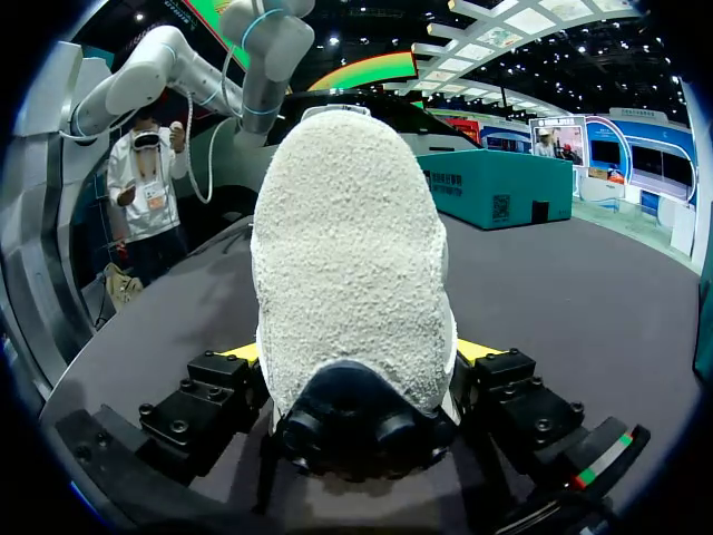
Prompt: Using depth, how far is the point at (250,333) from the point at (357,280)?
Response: Around 0.16 m.

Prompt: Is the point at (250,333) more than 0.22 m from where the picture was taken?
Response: No.

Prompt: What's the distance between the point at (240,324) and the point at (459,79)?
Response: Around 8.03 m.

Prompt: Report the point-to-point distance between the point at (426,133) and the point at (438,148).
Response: Around 0.24 m.

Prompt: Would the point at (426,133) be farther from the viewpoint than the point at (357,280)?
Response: Yes.

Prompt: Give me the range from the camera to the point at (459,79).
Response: Around 5.23 m.

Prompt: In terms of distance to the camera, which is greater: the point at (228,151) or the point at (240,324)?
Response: The point at (228,151).

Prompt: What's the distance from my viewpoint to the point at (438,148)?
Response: Around 2.47 m.

